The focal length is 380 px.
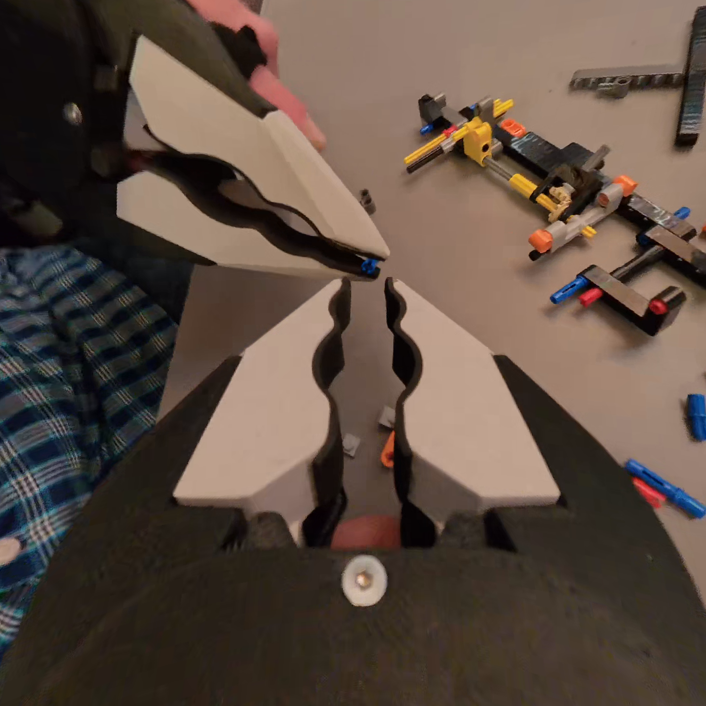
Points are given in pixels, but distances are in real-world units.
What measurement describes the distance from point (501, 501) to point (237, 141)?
0.412ft

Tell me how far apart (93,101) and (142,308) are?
18.6 centimetres

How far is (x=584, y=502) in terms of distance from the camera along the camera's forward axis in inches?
2.51

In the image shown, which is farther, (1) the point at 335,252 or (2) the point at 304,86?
(2) the point at 304,86

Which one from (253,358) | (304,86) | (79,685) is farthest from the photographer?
(304,86)

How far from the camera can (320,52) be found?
1.091ft

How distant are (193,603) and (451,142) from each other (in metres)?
0.244

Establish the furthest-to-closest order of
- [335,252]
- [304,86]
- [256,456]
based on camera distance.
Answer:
[304,86]
[335,252]
[256,456]

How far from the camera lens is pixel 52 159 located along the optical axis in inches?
5.19

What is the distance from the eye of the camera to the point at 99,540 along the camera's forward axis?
62 mm

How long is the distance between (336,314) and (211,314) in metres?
0.163

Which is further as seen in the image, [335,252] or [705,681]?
[335,252]

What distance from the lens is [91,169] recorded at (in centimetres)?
13.7

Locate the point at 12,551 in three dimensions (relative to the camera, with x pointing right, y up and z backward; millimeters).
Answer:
(-130, -75, -160)

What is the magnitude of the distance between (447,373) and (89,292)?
0.292m

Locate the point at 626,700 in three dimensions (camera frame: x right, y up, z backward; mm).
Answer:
(29, -36, -43)

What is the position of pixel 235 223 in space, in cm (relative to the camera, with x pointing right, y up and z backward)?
(-4.4, 5.0, -14.1)

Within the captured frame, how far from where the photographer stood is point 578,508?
6.3cm

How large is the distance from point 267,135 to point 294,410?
91 millimetres

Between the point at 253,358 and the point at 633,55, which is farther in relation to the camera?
the point at 633,55

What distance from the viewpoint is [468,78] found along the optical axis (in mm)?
247

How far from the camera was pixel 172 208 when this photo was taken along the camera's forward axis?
5.50 inches

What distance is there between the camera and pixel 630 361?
151mm
